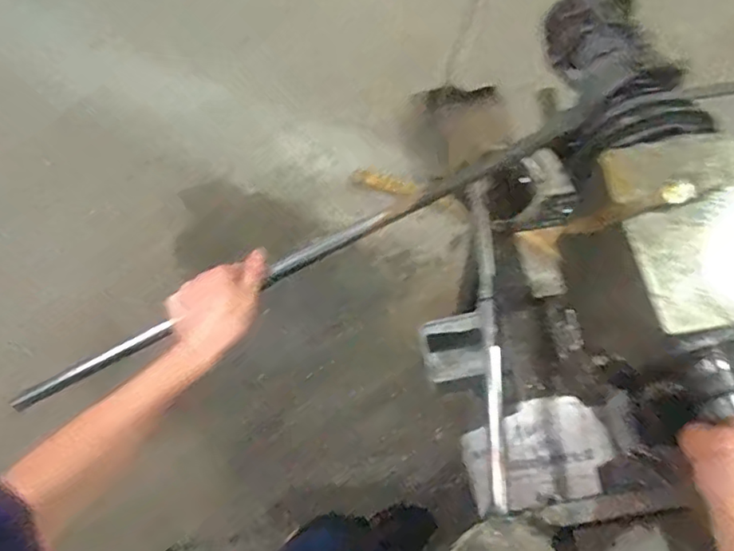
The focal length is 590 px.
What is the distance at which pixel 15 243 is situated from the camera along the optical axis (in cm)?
126.7

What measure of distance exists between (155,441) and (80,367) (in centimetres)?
92.6

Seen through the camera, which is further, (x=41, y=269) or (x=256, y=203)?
(x=256, y=203)

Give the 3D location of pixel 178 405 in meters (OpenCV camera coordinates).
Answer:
(-0.465, 0.321, 1.478)

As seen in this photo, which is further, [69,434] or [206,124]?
[206,124]

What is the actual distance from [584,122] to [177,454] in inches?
47.99

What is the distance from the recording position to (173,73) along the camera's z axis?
161.5cm

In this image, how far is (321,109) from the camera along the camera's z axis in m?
1.80

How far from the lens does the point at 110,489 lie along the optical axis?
1.38 meters

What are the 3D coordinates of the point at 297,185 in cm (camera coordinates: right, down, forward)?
(-20.6, -26.9, 178.0)

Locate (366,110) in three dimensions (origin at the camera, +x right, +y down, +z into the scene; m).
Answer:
(0.000, -0.488, 1.748)

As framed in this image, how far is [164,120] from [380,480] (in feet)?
3.74

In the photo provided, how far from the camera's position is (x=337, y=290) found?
1627 millimetres

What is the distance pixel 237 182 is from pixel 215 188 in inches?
2.56

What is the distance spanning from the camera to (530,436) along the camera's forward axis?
724 mm

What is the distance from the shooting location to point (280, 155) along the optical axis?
175.6 centimetres

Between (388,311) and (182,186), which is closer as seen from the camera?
(388,311)

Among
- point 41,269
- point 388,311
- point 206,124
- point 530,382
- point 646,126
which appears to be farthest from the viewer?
point 206,124

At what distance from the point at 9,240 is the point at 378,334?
0.85m

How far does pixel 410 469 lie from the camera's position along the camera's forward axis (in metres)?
1.43

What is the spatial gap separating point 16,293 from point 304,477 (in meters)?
0.77

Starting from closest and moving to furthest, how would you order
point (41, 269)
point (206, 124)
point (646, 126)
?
point (646, 126), point (41, 269), point (206, 124)

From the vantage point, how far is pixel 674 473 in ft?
1.78
